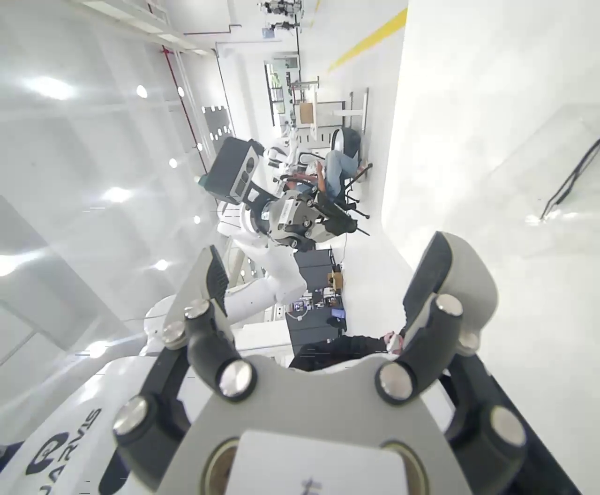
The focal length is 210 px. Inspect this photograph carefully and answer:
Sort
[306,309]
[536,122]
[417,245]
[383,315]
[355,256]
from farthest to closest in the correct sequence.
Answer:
[306,309], [355,256], [383,315], [417,245], [536,122]

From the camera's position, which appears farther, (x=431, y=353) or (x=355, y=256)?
(x=355, y=256)

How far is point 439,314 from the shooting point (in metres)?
0.071

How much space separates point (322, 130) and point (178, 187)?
424.5 centimetres

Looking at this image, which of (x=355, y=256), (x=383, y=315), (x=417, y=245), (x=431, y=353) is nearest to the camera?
(x=431, y=353)

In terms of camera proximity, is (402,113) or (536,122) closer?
(536,122)

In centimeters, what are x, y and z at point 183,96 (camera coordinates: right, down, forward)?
(-385.7, -385.5, 597.9)

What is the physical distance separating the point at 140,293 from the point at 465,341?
5.656 meters

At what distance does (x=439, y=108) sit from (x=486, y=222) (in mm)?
205

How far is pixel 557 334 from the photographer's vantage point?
0.201 m

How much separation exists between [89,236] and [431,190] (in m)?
5.122

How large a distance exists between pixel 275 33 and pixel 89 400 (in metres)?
8.144

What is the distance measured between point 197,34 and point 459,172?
27.497ft

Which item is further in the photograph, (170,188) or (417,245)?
(170,188)

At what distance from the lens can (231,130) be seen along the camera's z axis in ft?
21.970

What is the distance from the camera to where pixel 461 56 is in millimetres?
292

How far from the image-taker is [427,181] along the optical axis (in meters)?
0.387

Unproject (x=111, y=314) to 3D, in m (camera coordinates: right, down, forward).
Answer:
(-3.758, 1.507, 3.797)

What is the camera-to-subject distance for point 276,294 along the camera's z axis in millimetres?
571

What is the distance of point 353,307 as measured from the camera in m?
4.127

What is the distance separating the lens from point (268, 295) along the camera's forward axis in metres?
0.571

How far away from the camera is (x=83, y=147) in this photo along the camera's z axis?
353.0 cm

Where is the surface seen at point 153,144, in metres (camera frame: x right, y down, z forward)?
(-3.807, -2.012, 4.840)
